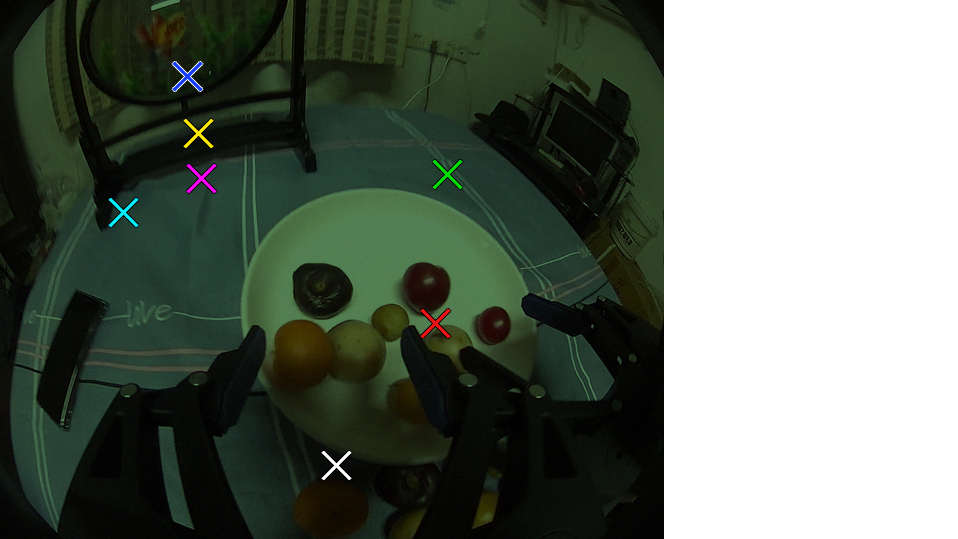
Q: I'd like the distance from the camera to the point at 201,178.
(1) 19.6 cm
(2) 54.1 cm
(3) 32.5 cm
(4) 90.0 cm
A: 3
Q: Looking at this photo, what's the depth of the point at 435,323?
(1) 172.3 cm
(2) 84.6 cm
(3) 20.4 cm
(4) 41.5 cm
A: 3
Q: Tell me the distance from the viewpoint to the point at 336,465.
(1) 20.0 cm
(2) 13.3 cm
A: 2
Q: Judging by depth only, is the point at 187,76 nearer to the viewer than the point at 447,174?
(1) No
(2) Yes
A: 2
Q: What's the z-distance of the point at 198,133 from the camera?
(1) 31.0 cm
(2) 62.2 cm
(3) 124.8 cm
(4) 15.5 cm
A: 1
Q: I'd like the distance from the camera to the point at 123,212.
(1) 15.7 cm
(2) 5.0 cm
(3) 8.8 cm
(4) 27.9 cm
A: 4
